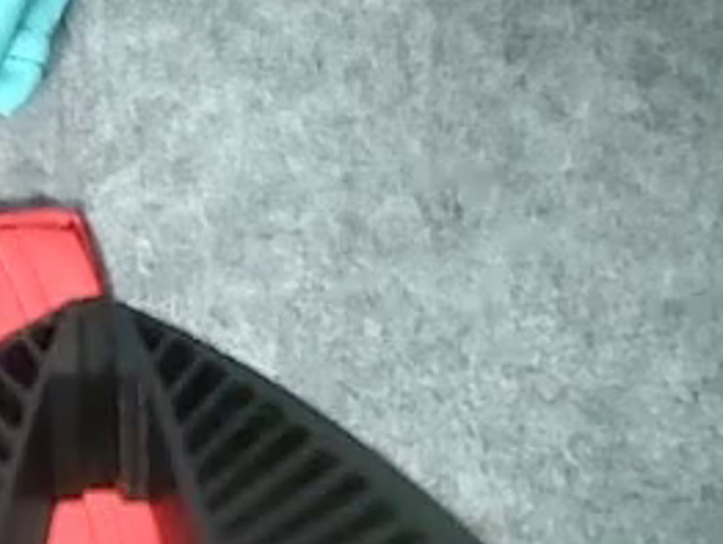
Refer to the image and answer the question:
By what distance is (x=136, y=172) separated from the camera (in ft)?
0.819

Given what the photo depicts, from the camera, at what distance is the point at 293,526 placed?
0.098 meters

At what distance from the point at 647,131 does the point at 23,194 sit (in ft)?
0.409

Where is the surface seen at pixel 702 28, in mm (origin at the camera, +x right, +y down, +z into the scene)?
(65, -47, 247)

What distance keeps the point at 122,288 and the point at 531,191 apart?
0.275ft

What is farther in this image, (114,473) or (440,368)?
(440,368)

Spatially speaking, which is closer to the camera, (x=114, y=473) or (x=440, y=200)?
(x=114, y=473)

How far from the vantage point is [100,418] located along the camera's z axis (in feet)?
0.394

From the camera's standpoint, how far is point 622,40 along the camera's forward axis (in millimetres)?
247

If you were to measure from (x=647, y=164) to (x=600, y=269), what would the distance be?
22mm

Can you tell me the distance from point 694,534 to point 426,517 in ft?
0.549

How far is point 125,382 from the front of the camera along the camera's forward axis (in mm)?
119

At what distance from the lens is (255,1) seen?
9.63 inches

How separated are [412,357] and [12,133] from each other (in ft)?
0.304

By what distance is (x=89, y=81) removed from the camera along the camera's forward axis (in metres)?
0.247

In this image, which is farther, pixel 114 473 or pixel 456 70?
pixel 456 70

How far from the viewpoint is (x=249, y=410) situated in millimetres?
112

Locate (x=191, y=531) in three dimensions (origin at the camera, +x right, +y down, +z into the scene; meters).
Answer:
(-0.013, 0.020, 0.099)

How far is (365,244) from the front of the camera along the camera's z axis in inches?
9.89

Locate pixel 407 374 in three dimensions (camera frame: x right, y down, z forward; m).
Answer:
(0.009, 0.020, 0.254)

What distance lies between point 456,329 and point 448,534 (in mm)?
156
